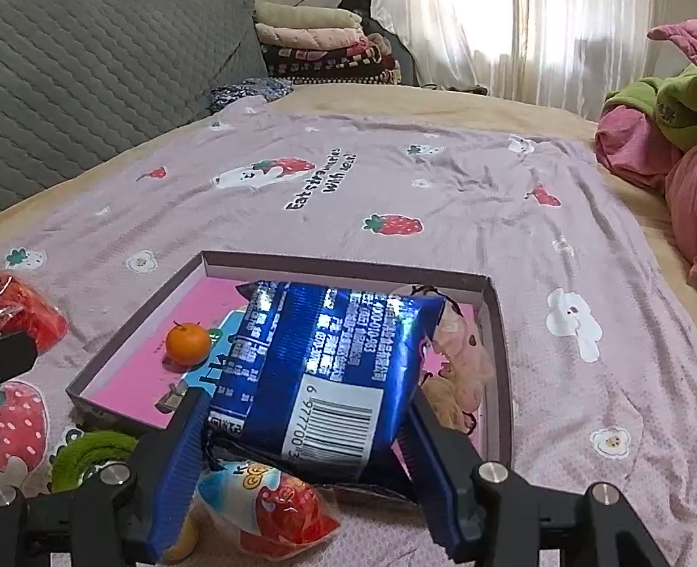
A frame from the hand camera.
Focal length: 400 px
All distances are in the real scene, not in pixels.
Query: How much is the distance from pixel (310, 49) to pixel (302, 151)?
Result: 1.285 m
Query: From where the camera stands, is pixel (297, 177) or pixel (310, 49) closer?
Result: pixel (297, 177)
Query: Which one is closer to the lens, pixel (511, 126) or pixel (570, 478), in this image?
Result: pixel (570, 478)
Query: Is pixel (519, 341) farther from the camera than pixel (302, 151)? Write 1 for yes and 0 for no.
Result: 0
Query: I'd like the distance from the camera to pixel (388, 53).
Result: 1.995 m
